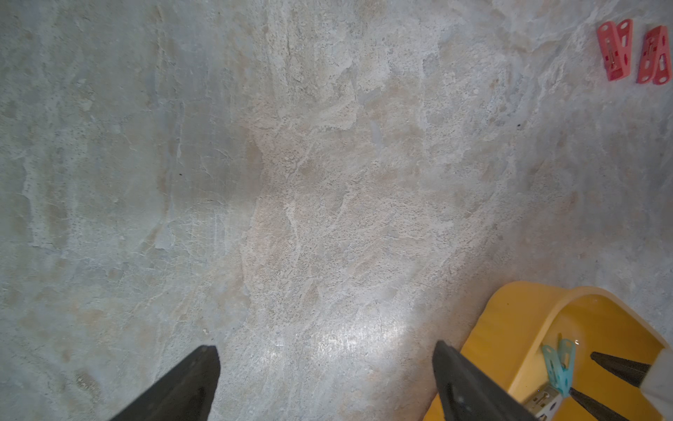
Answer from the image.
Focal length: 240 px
| lateral correction for the red clothespin located at (x=608, y=29) | right |
| the red clothespin located at (x=608, y=29) approach-axis distance ahead of gripper (centimetres) | 24.4 |
| Tool tip up/down in camera frame to the red clothespin located at (x=608, y=29) | up |
